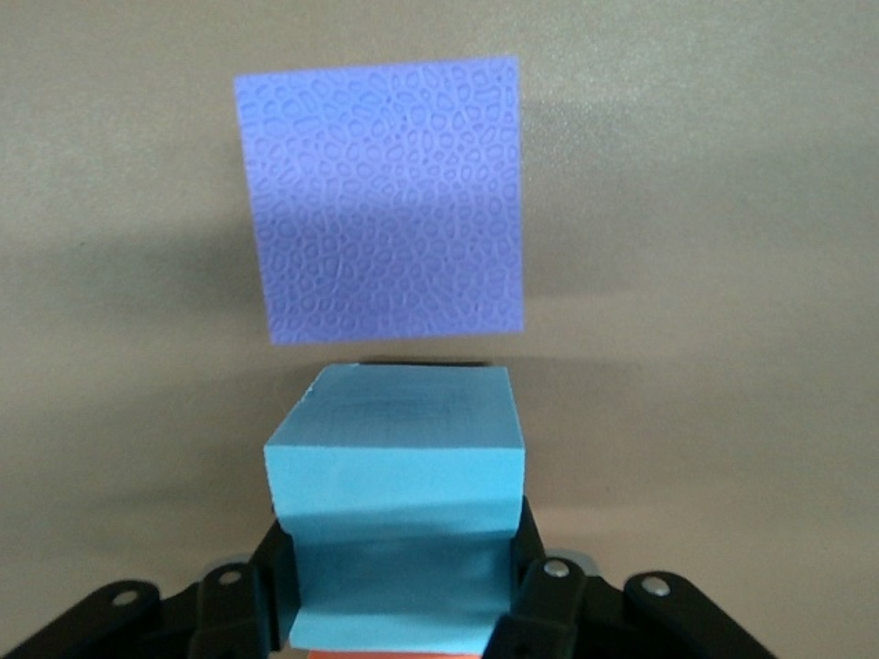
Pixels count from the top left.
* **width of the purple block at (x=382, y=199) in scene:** 9cm
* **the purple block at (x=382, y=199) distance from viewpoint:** 17cm
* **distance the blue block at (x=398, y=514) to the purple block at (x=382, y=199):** 9cm
